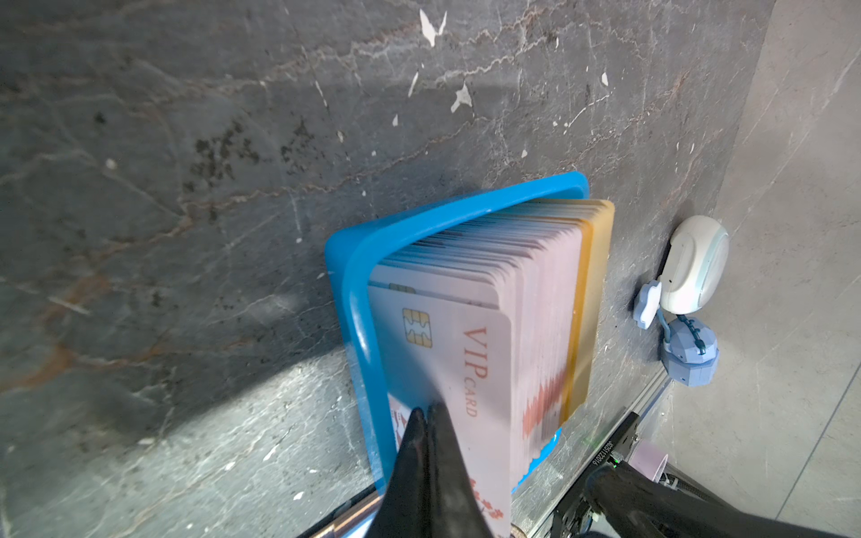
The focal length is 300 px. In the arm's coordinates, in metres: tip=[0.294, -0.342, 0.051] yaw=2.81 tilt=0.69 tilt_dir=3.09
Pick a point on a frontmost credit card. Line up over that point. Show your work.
Frontmost credit card: pixel (465, 354)
Spot straight below the gripper: (376, 371)
Error right in the image ≈ 0.001 m
Error up in the image ≈ 0.032 m
Image right, in the arm's axes = (cos(yaw), sin(yaw)) = (cos(2.81), sin(2.81)) = (-0.946, 0.326)
Image up, in the arm's axes = (-sin(yaw), cos(yaw)) = (-0.326, -0.946)
Move = error right × image right + error up × image up = 0.001 × (-0.946, 0.326) + 0.032 × (-0.326, -0.946) = (-0.011, -0.030) m
Goal = tip + move = (0.294, -0.342) + (-0.011, -0.030) = (0.283, -0.372) m
Length of the move = √((-0.011)² + (-0.030)²) = 0.032 m
Lined up before moving (within 0.02 m)? 0.032 ≥ 0.02, so no
